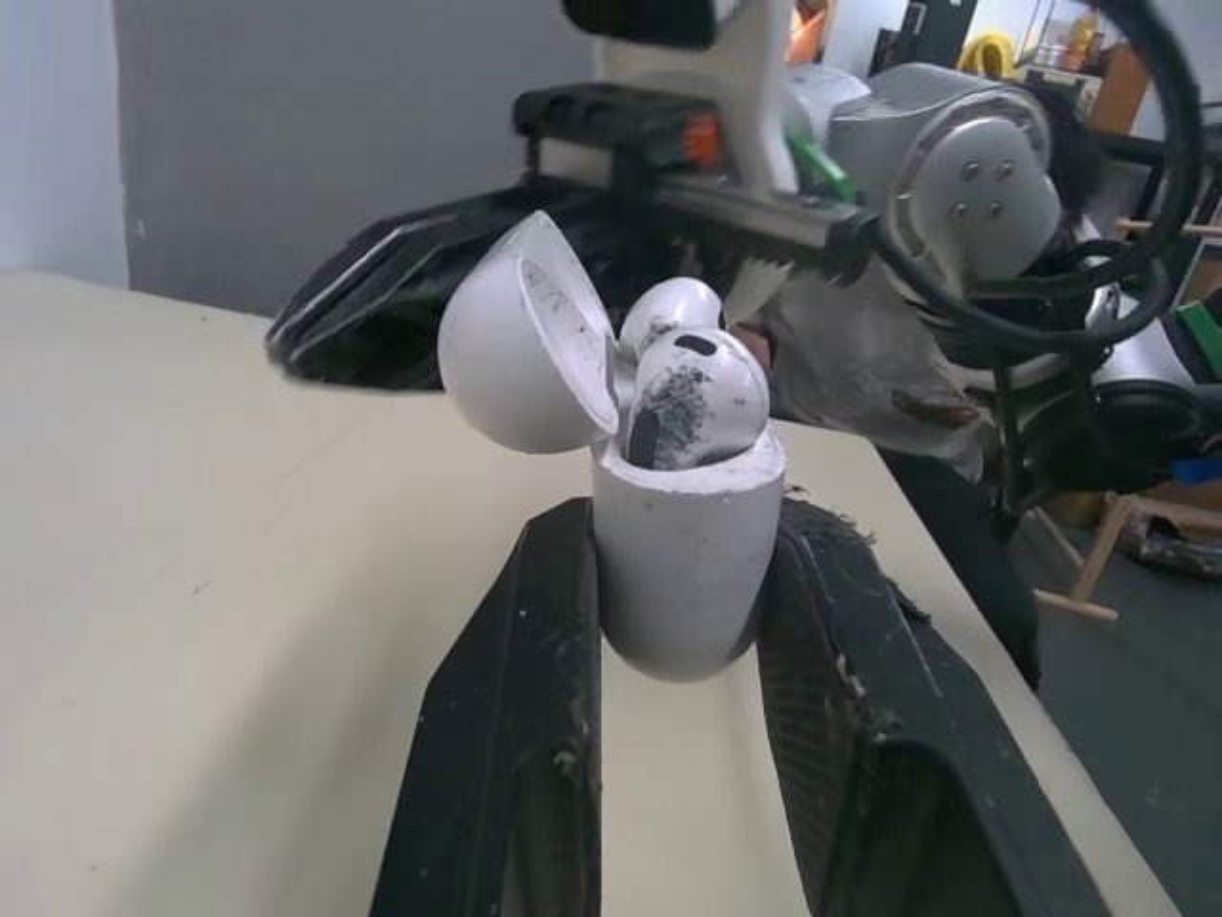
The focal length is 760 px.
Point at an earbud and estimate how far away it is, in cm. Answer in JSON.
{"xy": [697, 415], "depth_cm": 7.4}
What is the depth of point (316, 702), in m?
0.255
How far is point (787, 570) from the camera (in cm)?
7.5
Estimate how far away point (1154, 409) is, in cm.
27.2
